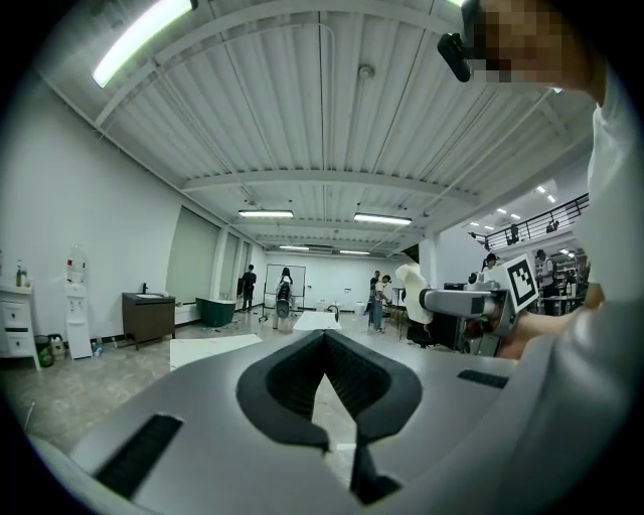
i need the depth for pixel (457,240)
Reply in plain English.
3.36 meters or so.

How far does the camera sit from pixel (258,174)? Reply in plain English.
2.15 meters.

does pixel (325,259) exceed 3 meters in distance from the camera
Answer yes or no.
Yes.

